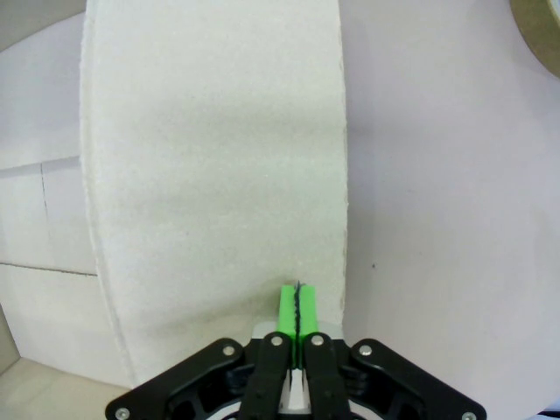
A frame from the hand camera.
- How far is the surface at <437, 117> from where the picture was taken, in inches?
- 8 inches
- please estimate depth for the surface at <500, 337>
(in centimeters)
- 23 centimeters
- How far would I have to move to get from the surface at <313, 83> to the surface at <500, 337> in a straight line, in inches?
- 11 inches
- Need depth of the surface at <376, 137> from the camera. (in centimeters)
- 20 centimeters
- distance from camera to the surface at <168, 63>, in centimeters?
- 13 centimeters
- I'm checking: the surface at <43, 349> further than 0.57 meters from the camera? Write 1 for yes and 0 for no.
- 0
